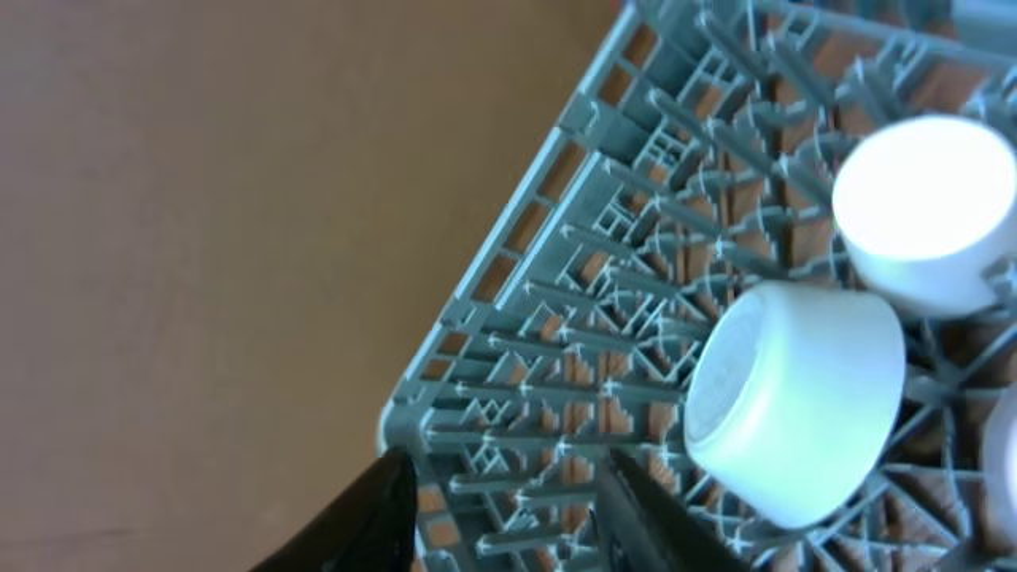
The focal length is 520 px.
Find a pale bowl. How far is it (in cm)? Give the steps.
Pixel: (795, 399)
Edges: (747, 501), (843, 292)
Apparent size = sqrt((843 - 747)^2 + (501 - 292)^2) = 230 px
Physical size ≈ 10.9 cm
Depth = focal length * physical size / apparent size = 520 * 10.9 / 230 = 24.6 cm
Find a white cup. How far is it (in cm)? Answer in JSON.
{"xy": [930, 208], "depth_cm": 19.7}
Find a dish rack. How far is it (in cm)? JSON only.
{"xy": [525, 340], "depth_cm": 46.3}
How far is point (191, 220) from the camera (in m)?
0.37
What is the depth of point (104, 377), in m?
0.41
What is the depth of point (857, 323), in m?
0.23
